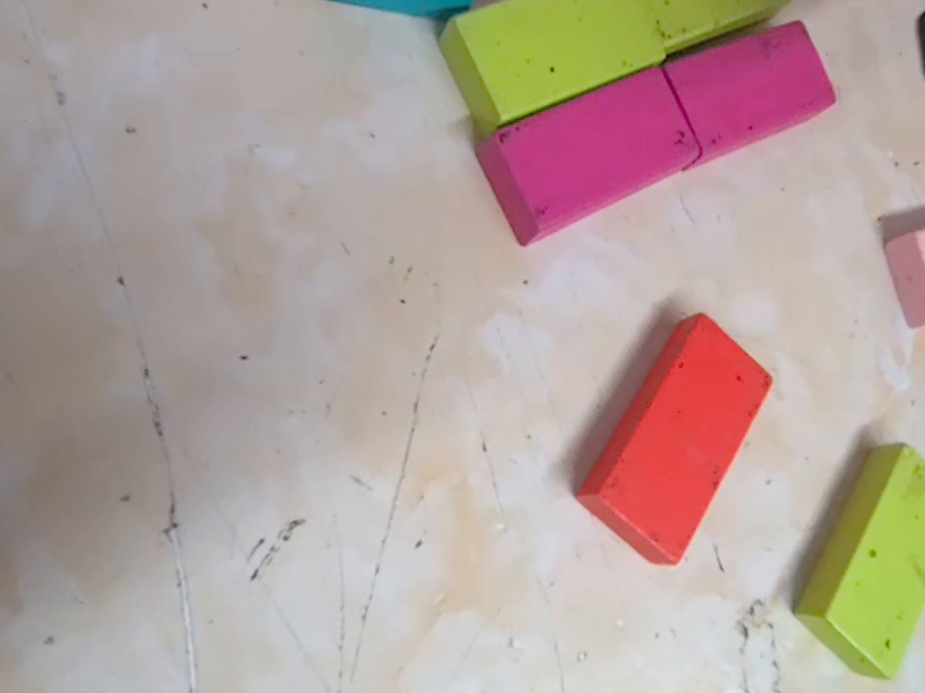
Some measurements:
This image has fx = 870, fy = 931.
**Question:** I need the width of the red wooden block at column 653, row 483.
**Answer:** 3.3 centimetres

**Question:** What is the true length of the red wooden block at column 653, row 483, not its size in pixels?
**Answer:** 6.1 centimetres

